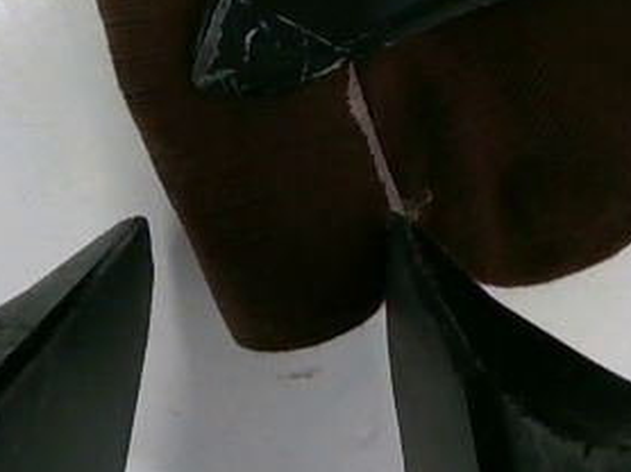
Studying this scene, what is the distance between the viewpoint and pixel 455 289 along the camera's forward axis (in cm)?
11.0

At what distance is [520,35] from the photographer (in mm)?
161

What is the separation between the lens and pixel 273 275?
161 millimetres

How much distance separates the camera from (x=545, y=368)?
8.7cm

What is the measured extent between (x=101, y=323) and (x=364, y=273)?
0.207 feet

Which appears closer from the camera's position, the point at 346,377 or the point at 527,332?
the point at 527,332

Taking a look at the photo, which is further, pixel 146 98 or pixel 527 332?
pixel 146 98

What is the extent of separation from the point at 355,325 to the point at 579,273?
4.8cm

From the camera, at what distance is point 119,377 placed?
12.6cm

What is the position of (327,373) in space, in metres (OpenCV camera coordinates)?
(0.002, 0.027, 0.184)

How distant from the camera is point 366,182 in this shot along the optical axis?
0.531ft

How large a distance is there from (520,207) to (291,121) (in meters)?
0.051

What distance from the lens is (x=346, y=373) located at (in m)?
0.184

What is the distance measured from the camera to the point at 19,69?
0.155 meters

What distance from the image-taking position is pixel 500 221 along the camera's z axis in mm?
174

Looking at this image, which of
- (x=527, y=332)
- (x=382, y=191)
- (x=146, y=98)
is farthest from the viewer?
(x=382, y=191)

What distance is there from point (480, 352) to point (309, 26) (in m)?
0.058

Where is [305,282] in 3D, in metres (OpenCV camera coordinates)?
(-0.002, 0.008, 0.163)

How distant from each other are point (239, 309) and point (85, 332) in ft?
0.194

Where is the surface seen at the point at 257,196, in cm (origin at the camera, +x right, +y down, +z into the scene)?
(-1.0, -0.7, 15.4)

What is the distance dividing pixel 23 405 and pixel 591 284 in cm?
13.1

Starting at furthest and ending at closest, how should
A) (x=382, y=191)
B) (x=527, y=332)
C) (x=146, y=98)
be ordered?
(x=382, y=191) > (x=146, y=98) > (x=527, y=332)

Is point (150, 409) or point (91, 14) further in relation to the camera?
point (150, 409)
